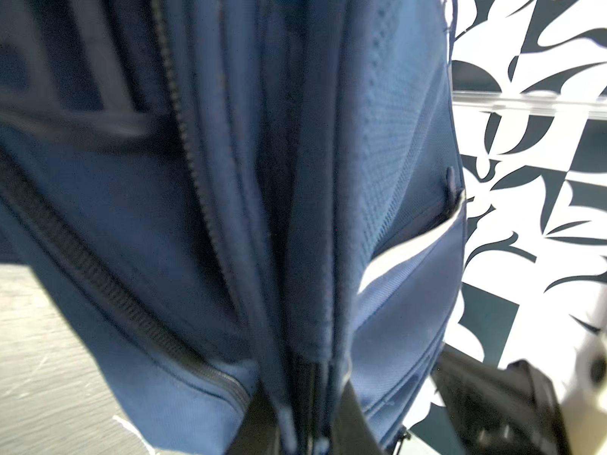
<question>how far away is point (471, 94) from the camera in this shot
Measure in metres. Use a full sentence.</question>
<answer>Looking through the camera, point (471, 94) is about 0.732 metres away.</answer>
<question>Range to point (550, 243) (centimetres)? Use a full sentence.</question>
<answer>The distance between the lens and point (550, 243) is 64.4 centimetres.</answer>
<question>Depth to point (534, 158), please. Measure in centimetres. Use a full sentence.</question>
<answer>In this image, the depth of point (534, 158) is roughly 67.9 centimetres.</answer>
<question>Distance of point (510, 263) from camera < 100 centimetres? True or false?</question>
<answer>True.</answer>
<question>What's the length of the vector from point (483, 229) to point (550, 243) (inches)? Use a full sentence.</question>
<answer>A straight line from point (483, 229) to point (550, 243) would be 5.4 inches long.</answer>
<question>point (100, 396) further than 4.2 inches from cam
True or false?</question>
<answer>True.</answer>
